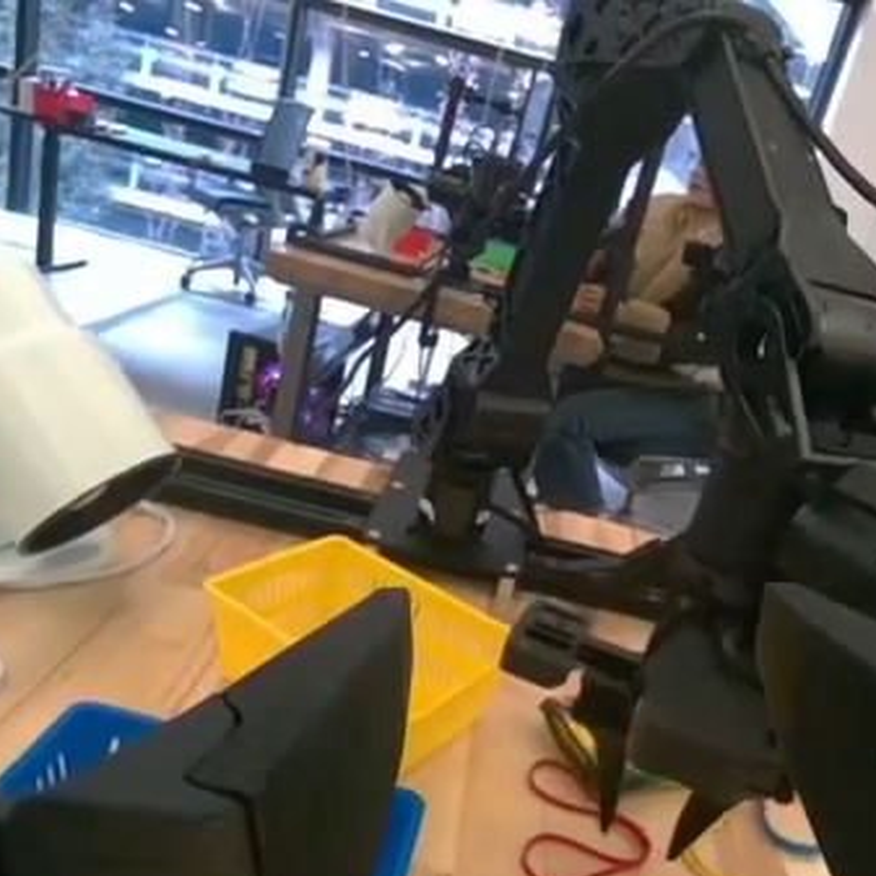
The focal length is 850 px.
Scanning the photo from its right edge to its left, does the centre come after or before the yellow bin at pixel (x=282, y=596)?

Before.

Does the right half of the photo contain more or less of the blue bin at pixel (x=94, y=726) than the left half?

Less.

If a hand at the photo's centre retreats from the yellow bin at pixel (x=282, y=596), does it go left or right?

Right.

